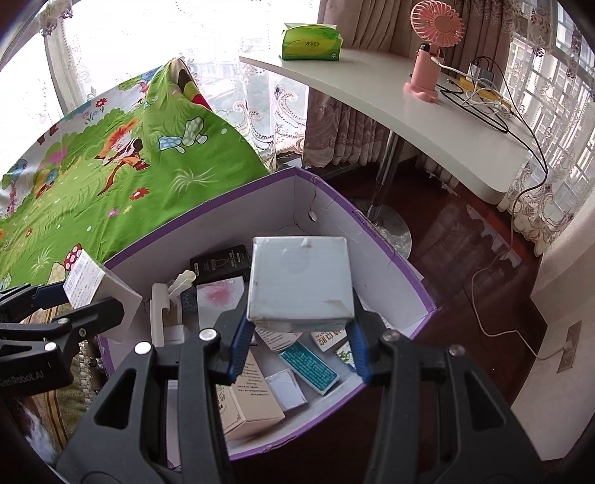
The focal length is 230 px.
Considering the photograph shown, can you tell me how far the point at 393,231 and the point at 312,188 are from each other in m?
0.89

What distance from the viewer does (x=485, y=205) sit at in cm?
112.3

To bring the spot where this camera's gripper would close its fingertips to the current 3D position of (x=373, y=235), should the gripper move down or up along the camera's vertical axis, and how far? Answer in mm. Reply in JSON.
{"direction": "up", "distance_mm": 32}

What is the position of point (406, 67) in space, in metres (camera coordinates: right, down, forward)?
(0.303, -0.470, 0.480)

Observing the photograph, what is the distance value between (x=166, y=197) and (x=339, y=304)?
0.28 meters

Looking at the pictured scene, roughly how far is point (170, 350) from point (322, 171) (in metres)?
1.09

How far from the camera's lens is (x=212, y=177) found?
11.52 inches

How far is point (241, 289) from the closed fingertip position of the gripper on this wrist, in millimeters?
165

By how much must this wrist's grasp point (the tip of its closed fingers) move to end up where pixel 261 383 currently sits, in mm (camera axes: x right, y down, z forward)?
(-41, 117, 62)

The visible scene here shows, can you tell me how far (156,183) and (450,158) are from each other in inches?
15.19

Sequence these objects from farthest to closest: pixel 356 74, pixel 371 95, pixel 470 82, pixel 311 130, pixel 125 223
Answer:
1. pixel 311 130
2. pixel 470 82
3. pixel 356 74
4. pixel 371 95
5. pixel 125 223

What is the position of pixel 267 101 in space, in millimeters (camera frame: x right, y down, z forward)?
(-126, -495, 769)

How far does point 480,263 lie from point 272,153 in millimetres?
1221

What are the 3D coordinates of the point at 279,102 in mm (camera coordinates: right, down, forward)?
(-89, -539, 851)

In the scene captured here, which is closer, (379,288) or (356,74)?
(379,288)

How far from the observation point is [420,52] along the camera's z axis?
0.24m

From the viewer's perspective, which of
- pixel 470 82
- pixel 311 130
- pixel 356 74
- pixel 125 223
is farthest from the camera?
pixel 311 130

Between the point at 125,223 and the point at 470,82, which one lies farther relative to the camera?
the point at 470,82

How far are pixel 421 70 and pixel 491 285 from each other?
1131 mm

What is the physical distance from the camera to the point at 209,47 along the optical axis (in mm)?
497

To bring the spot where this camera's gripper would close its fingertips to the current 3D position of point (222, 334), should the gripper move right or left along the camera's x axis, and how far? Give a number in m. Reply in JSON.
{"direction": "left", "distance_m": 0.031}

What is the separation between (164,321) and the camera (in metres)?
0.23

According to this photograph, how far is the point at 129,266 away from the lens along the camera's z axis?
0.734ft

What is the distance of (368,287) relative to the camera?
28.0 cm

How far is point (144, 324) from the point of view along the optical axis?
249 millimetres

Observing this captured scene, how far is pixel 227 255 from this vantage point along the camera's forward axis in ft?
0.97
